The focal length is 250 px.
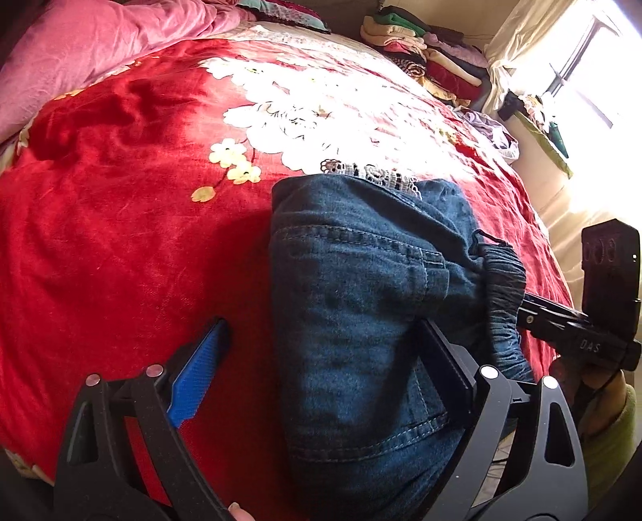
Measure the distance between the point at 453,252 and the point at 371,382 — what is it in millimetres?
80

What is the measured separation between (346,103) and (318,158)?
153 millimetres

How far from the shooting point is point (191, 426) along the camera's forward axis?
0.081 metres

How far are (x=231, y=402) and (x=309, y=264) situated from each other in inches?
2.81

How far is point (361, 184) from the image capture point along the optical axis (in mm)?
128

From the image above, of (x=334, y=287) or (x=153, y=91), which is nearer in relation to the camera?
(x=334, y=287)

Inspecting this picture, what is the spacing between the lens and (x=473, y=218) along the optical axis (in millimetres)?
190

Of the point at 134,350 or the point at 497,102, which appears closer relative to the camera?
the point at 134,350

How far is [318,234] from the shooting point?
10.6 centimetres

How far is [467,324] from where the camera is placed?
106 millimetres

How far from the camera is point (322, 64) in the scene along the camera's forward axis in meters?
0.413

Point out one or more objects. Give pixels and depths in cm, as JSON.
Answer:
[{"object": "pants", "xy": [361, 321], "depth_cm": 9.2}, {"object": "red blanket", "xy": [120, 241], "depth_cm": 10.7}]

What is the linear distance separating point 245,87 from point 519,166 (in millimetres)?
1827

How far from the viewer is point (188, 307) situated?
4.20 inches

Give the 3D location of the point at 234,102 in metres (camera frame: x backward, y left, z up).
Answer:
(-0.204, 0.086, 0.154)

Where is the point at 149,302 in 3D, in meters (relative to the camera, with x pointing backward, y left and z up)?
(-0.099, 0.084, -0.023)

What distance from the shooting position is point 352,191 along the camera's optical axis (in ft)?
0.413

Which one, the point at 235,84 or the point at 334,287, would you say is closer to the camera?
the point at 334,287
